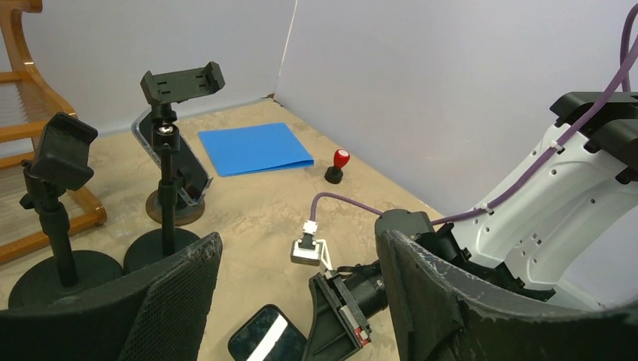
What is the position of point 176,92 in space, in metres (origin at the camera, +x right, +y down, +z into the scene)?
(-0.142, -0.088, 0.310)

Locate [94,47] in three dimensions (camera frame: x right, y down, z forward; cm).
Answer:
(-39.5, -23.4, 55.0)

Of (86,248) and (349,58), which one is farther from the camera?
(349,58)

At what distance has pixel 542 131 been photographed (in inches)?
25.46

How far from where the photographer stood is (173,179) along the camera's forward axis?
1.269 ft

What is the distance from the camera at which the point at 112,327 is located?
0.061 m

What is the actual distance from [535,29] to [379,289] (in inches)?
22.41

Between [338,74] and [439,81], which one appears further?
[338,74]

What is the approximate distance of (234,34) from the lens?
774 mm

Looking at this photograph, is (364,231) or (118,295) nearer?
(118,295)

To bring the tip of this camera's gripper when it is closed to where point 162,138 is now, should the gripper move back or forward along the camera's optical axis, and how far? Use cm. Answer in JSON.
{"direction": "forward", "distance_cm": 18.8}

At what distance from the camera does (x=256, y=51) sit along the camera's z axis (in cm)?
86.5

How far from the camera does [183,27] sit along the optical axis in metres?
0.658

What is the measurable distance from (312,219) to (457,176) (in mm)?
418

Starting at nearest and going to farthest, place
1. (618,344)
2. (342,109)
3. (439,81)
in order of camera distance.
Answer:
1. (618,344)
2. (439,81)
3. (342,109)

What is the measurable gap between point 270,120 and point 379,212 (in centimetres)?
39.3

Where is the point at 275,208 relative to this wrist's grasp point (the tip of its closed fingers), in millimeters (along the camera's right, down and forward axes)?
(-85, 23, 478)

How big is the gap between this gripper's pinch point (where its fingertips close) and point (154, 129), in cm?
26.6

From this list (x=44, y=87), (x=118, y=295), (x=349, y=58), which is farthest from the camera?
(x=349, y=58)

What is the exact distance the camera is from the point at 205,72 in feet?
1.084

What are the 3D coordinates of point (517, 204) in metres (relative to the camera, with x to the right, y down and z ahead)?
(0.212, 0.023, 0.351)

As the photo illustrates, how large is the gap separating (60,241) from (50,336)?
0.374 m

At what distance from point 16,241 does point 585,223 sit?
68.7 cm

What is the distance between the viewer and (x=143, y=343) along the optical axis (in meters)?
0.074

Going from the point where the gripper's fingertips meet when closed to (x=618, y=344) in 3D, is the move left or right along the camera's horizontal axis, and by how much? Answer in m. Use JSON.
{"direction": "right", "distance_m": 0.047}

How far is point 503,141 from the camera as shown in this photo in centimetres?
69.5

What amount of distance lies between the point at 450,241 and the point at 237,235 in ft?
1.108
